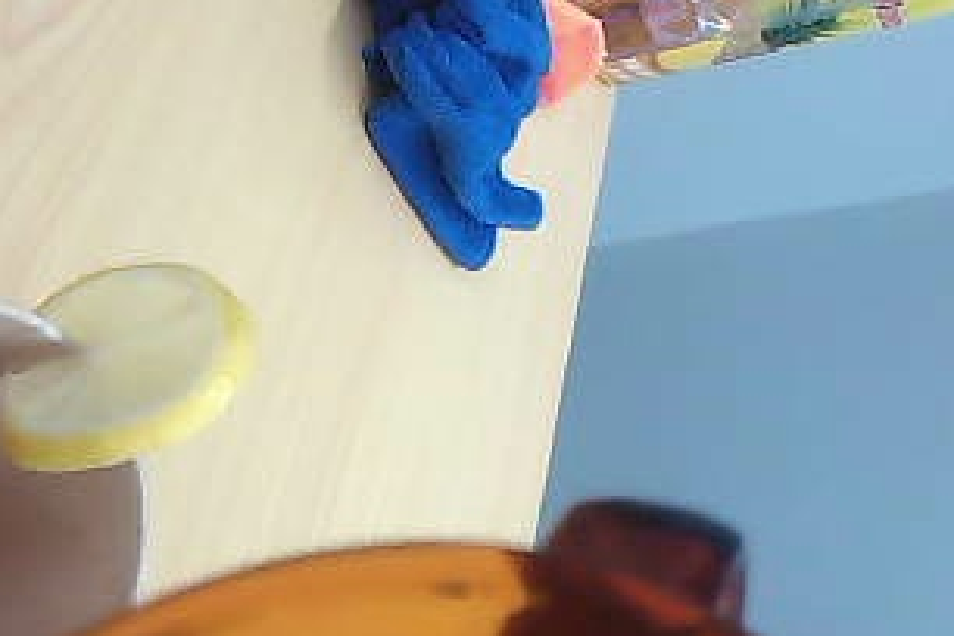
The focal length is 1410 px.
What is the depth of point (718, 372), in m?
2.32
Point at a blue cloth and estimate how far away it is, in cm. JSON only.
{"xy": [456, 54], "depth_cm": 59.1}
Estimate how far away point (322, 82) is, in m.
0.57
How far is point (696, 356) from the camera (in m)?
2.36
